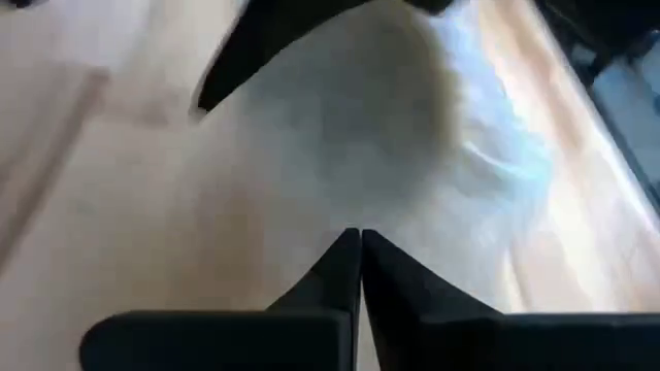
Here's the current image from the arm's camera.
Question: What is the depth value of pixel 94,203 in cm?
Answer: 16.0 centimeters

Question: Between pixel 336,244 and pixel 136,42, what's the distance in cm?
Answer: 21.3 centimeters

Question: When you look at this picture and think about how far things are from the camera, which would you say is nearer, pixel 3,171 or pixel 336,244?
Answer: pixel 336,244

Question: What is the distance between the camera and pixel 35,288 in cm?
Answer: 13.5 centimeters

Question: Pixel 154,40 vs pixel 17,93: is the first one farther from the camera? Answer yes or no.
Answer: yes

